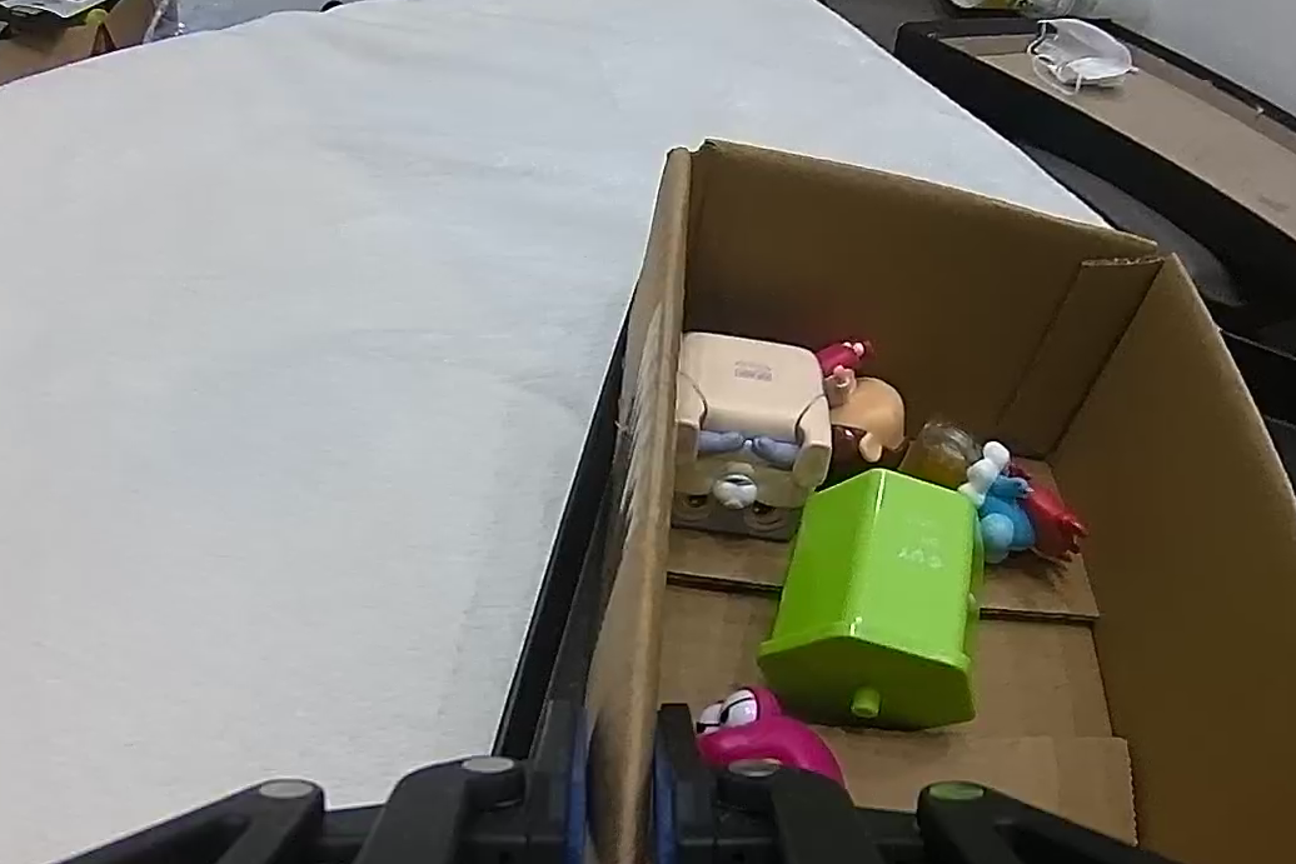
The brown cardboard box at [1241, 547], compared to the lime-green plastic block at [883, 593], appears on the right side in the image.
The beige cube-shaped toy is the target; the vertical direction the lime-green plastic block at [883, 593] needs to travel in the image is up.
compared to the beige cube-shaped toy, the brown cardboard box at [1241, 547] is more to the right in this shot.
